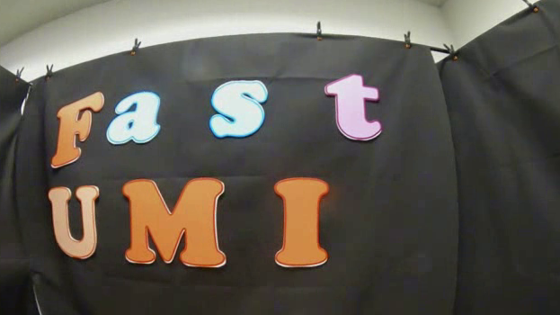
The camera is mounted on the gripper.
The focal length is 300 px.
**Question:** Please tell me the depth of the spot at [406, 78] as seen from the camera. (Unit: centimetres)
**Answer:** Around 101.8cm

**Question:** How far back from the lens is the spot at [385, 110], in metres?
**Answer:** Around 0.980m

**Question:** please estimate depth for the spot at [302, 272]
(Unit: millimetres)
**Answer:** Around 823mm

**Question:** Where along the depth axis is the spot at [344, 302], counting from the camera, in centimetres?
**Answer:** Around 79.1cm

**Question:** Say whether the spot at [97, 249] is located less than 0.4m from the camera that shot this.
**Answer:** No

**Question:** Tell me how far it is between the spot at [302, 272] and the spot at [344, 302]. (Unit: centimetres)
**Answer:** Around 18.5cm

